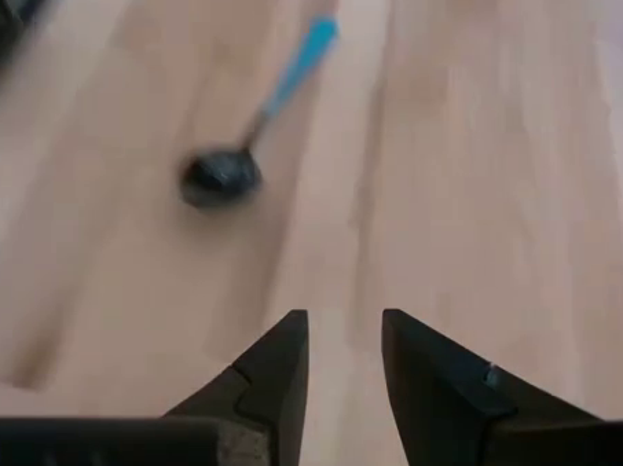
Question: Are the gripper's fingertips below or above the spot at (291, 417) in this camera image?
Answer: above

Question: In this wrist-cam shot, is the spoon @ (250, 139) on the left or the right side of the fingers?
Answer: left

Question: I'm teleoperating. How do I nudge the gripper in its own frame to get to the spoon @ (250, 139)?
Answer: left 41 mm, up 22 mm, forward 186 mm

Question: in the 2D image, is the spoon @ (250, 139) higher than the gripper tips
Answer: yes

